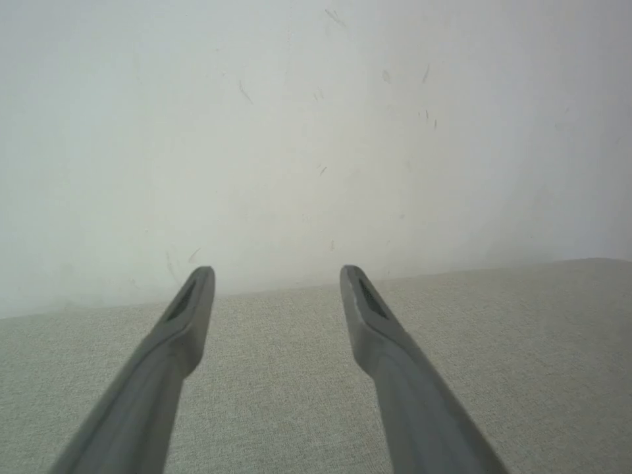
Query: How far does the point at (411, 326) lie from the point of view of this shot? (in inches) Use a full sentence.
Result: The depth of the point at (411, 326) is 13.3 inches.
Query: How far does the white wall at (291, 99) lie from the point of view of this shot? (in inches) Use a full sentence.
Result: The depth of the white wall at (291, 99) is 17.7 inches.
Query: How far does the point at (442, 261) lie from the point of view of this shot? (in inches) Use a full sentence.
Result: The depth of the point at (442, 261) is 25.7 inches.
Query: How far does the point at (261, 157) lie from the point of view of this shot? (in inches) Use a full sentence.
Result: The depth of the point at (261, 157) is 18.4 inches.
